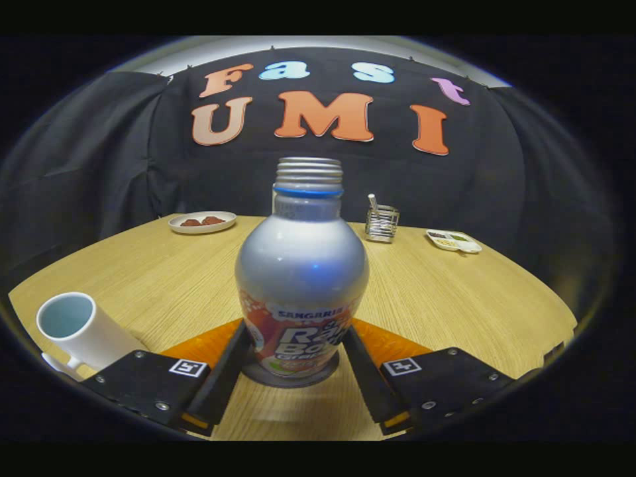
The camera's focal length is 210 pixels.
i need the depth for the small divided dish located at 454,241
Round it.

Approx. 0.56m.

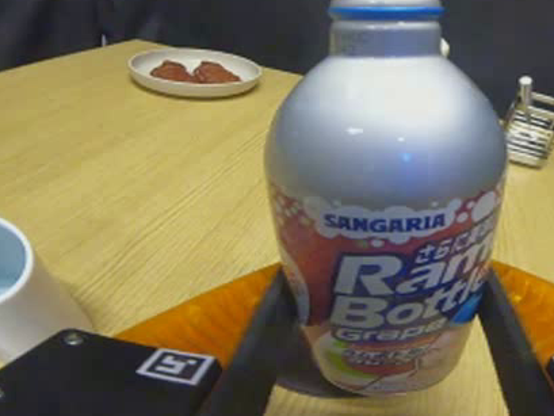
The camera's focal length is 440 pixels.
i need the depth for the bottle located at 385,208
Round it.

Approx. 0.10m.

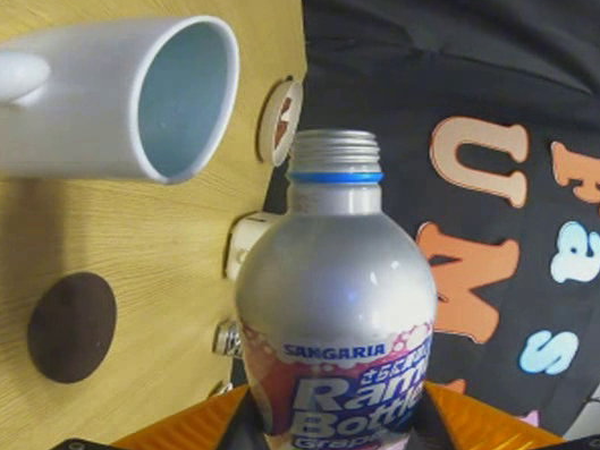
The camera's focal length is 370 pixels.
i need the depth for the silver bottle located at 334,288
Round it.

Approx. 0.09m.

